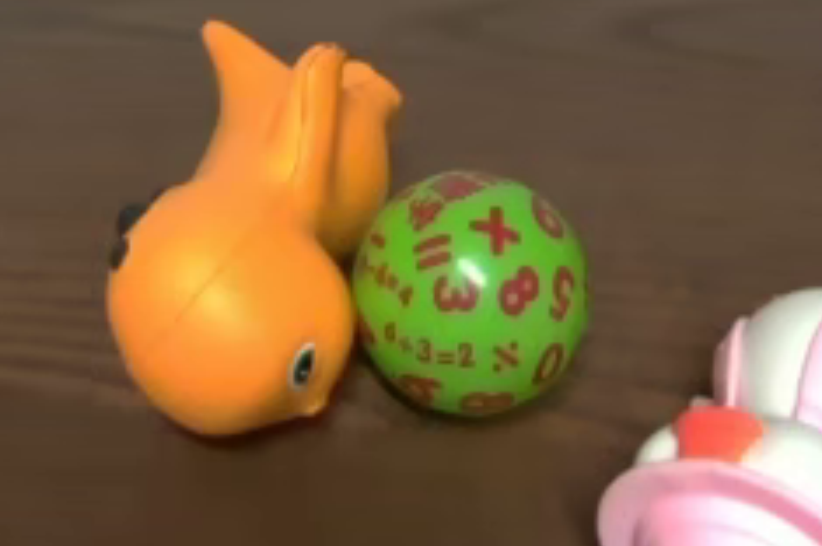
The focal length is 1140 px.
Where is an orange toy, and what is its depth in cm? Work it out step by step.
Pixel: (225, 292)
Endpoints: (132, 208), (340, 256)
Size in the image = √((340 − 132)² + (256 − 208)²) = 213 px
Real size ≈ 6.0 cm
Depth = focal length × real size / size in the image = 1140 × 6.0 / 213 = 32.1 cm
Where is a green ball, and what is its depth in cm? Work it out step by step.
Pixel: (473, 257)
Endpoints: (470, 173), (470, 414)
Size in the image = 414 − 173 = 241 px
Real size ≈ 6.5 cm
Depth = focal length × real size / size in the image = 1140 × 6.5 / 241 = 30.7 cm
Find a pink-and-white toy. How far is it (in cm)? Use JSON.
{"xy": [729, 519], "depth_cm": 24.4}
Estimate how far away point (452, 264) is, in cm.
29.6
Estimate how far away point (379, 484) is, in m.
0.31
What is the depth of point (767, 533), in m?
0.24
